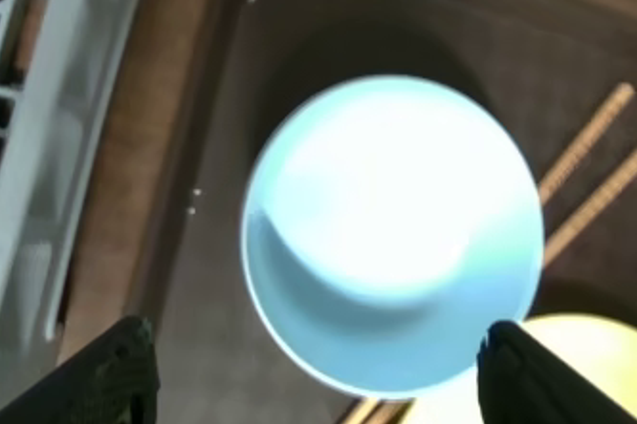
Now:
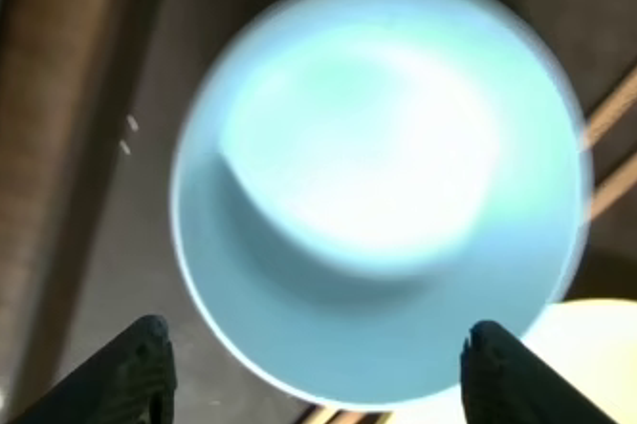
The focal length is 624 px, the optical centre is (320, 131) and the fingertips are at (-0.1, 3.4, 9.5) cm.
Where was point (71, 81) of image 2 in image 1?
[153, 160]
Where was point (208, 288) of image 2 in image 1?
[271, 313]
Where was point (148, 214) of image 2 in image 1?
[212, 261]
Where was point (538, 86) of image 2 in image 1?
[499, 152]
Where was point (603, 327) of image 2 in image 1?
[571, 338]
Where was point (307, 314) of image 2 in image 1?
[336, 336]
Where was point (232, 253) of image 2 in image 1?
[280, 290]
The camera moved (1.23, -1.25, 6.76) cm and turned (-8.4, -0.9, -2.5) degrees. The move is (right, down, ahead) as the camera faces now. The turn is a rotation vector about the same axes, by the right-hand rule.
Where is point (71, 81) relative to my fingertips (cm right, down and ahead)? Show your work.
Match in image 1: (153, 160)
Lens distortion: small
Corrected for the turn = (153, 160) rotated by (8.4, 0.9, 2.5) degrees = (164, 61)
Disparity in x = 164 − 71 = 93 px
Pixels from centre = 164 − 320 = -156 px
Depth = (focal length × move right − pixels from centre × move ahead) ÷ disparity = (624 × 1.23 − (-156) × 6.76) ÷ 93 = (767.52 − (-1054.56)) ÷ 93 = 1822.08 ÷ 93 = 19.6 cm
Right of the camera = (x − centre x) × depth ÷ focal length = (71 − 320) × 19.6 ÷ 624 = -7.8 cm
Down from the camera = (y − centre y) × depth ÷ focal length = (81 − 131) × 19.6 ÷ 624 = -1.6 cm
Offset = (right, down, depth) − fingertips = (-7.8, -1.6, 19.6) − (-0.1, 3.4, 9.5) = (-7.7, -5.0, 10.1) cm
Would the fingertips close on that exact spot? no
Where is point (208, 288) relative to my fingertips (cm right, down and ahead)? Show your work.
Match in image 1: (271, 313)
Lens distortion: small
Corrected for the turn = (271, 313) rotated by (8.4, 0.9, 2.5) degrees = (277, 215)
Disparity in y = 215 − 288 = -73 px
Pixels from centre = 215 − 131 = 84 px
Depth = (focal length × move down − pixels from centre × move ahead) ÷ disparity = (624 × (-1.25) − 84 × 6.76) ÷ (-73) = (-780 − 567.84) ÷ (-73) = -1347.84 ÷ (-73) = 18.5 cm
Right of the camera = (x − centre x) × depth ÷ focal length = (208 − 320) × 18.5 ÷ 624 = -3.3 cm
Down from the camera = (y − centre y) × depth ÷ focal length = (288 − 131) × 18.5 ÷ 624 = 4.7 cm
Offset = (right, down, depth) − fingertips = (-3.3, 4.7, 18.5) − (-0.1, 3.4, 9.5) = (-3.2, 1.3, 9.0) cm
Would the fingertips close on that exact spot? no
